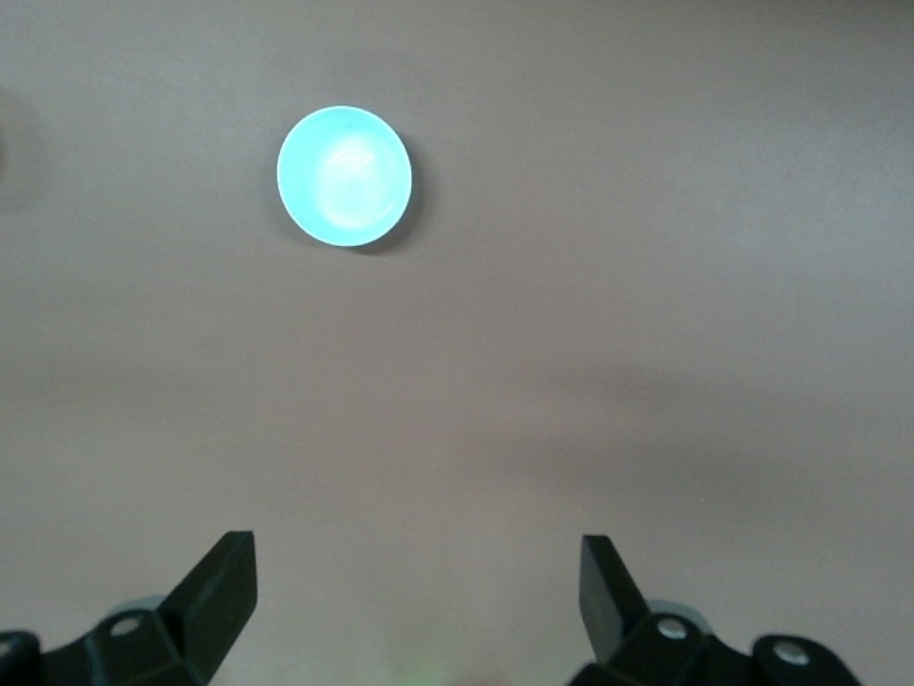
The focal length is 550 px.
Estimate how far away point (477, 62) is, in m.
0.503
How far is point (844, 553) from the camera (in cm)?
59.0
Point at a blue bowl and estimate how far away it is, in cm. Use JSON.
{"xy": [343, 176], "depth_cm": 52.7}
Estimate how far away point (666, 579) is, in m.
0.602
